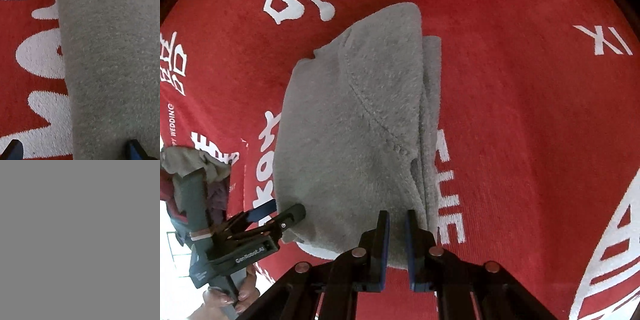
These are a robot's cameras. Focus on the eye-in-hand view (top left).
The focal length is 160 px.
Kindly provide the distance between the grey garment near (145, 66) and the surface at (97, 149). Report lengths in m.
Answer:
0.083 metres
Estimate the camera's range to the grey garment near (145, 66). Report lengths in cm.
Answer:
13.5 centimetres
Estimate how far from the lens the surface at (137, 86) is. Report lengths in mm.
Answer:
131 millimetres
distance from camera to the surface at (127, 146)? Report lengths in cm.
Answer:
11.6 centimetres
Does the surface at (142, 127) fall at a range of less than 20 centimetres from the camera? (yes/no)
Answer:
Yes
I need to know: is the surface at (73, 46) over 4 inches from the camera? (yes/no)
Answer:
Yes
